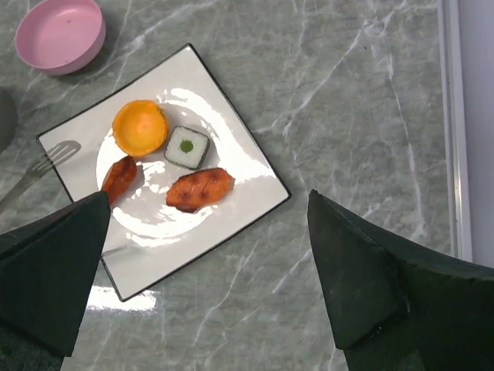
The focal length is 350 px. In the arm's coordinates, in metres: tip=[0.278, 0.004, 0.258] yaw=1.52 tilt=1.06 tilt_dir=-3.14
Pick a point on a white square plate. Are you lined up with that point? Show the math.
White square plate: at (160, 253)
Spot straight below the gripper: (235, 212)
Offset right in the picture ≈ -0.081 m
Offset up in the picture ≈ -0.044 m
Picture right, in the arm's axes = (cos(yaw), sin(yaw)) = (cos(1.52), sin(1.52)) = (0.051, 0.999)
Picture up, in the arm's axes = (-sin(yaw), cos(yaw)) = (-0.999, 0.051)
Move = offset right × picture right + offset up × picture up = -0.081 × (0.051, 0.999) + (-0.044) × (-0.999, 0.051) = (0.040, -0.083) m
New position = tip + move = (0.278, 0.004) + (0.040, -0.083) = (0.318, -0.079) m
Length of the move = √(0.040² + (-0.083)²) = 0.092 m
Lined up (within 0.02 m)? 0.092 ≥ 0.02, so no
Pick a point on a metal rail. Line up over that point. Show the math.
Metal rail: at (450, 97)
Spot straight below the gripper: (235, 212)
Offset right in the picture ≈ 0.250 m
Offset up in the picture ≈ 0.133 m
Picture right, in the arm's axes = (cos(yaw), sin(yaw)) = (cos(1.52), sin(1.52)) = (0.051, 0.999)
Picture up, in the arm's axes = (-sin(yaw), cos(yaw)) = (-0.999, 0.051)
Move = offset right × picture right + offset up × picture up = 0.250 × (0.051, 0.999) + 0.133 × (-0.999, 0.051) = (-0.120, 0.257) m
New position = tip + move = (0.278, 0.004) + (-0.120, 0.257) = (0.158, 0.261) m
Length of the move = √((-0.120)² + 0.257²) = 0.284 m
Lined up before the move (within 0.02 m)? 0.284 ≥ 0.02, so no
